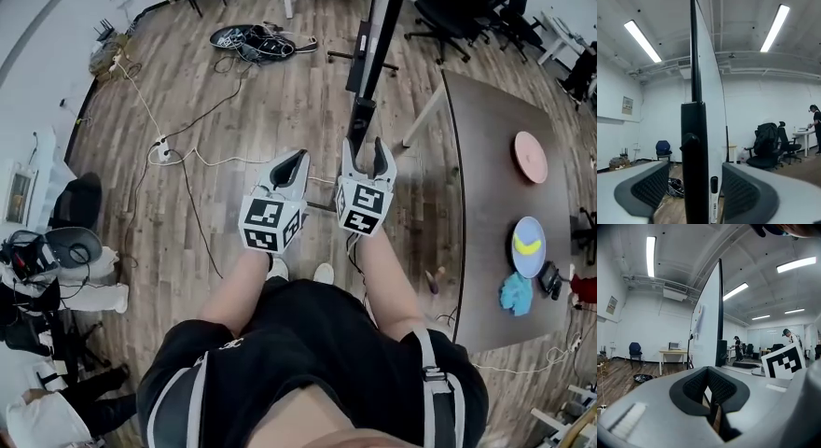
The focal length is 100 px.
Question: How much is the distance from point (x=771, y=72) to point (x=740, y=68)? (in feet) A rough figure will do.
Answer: The distance is about 4 feet.

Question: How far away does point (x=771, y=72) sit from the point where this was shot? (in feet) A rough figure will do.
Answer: About 9 feet.

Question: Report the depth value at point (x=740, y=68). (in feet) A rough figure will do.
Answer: Somewhere near 8 feet.

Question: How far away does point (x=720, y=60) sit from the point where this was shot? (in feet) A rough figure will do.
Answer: Its depth is about 9 feet.

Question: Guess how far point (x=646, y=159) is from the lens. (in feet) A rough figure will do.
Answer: Depth: 9 feet.

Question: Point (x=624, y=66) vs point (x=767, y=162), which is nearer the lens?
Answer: Point (x=767, y=162) is closer.

